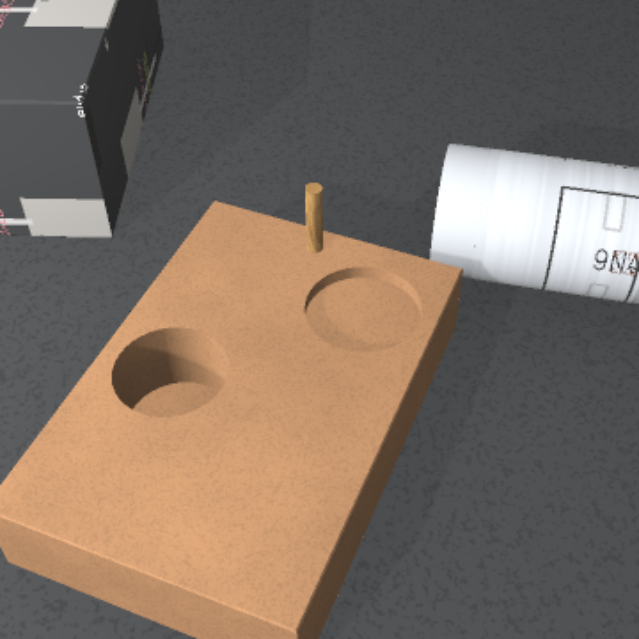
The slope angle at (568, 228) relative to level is 50 deg.
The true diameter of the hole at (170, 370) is 36mm.
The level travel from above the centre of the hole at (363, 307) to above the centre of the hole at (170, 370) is 65mm.
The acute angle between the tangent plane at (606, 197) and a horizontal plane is 21 deg.
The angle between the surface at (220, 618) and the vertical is 0 deg.
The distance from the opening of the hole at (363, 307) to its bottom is 5mm.
